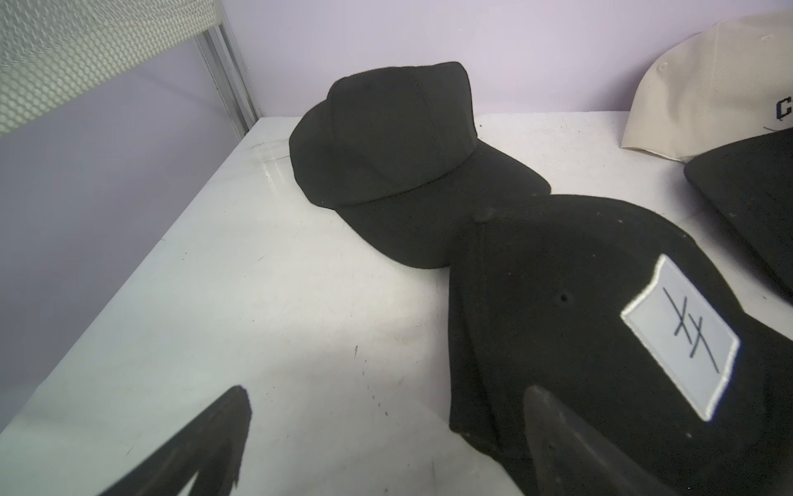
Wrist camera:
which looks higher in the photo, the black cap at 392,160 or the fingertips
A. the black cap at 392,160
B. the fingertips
A.
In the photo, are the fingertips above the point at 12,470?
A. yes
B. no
A.
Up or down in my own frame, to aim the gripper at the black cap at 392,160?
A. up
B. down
A.
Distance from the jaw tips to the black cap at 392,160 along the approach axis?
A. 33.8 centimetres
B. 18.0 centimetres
B.
